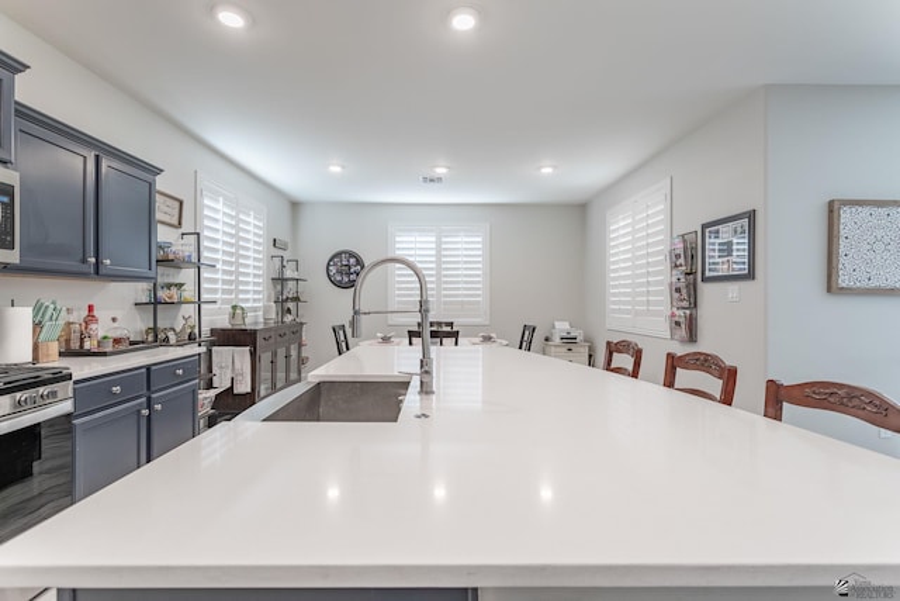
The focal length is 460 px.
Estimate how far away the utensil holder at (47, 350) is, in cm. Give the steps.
Opposite edges: (32, 352), (59, 352)
Actual size ≈ 12.9 cm
Size in the image = 59 − 32 = 27 px
Depth = focal length × actual size ÷ size in the image = 460 × 12.9 ÷ 27 = 219.8 cm
